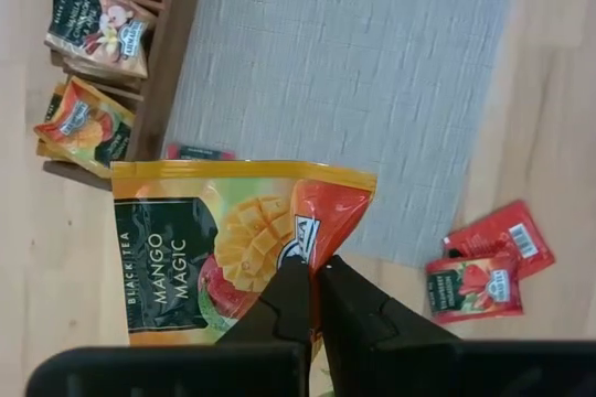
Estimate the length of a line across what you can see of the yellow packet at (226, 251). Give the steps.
Actual size ≈ 6.6 cm
Edges: (121, 254), (336, 248)
Size in the image = √((336 - 121)² + (254 - 248)²) = 215 px
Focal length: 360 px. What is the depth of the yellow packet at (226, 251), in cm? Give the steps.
Distance = focal length × actual size / size in the image = 360 × 6.6 / 215 = 11.1 cm
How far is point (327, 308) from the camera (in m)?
0.09
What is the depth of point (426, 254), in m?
0.33
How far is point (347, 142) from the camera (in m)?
0.33
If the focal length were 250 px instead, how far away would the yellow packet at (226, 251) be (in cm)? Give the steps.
Distance = focal length × actual size / size in the image = 250 × 6.6 / 215 = 7.7 cm
